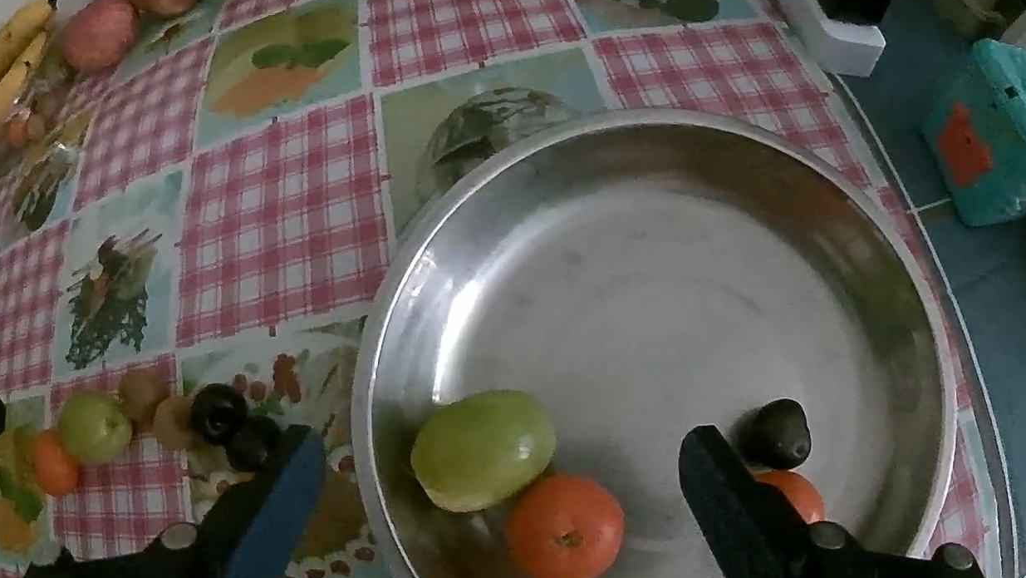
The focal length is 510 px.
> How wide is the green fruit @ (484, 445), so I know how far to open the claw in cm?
The green fruit @ (484, 445) is roughly 4.8 centimeters across.
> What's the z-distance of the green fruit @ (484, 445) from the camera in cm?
The distance from the camera to the green fruit @ (484, 445) is 15.8 centimeters.
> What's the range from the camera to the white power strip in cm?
The camera's distance to the white power strip comes out to 21.8 centimeters.
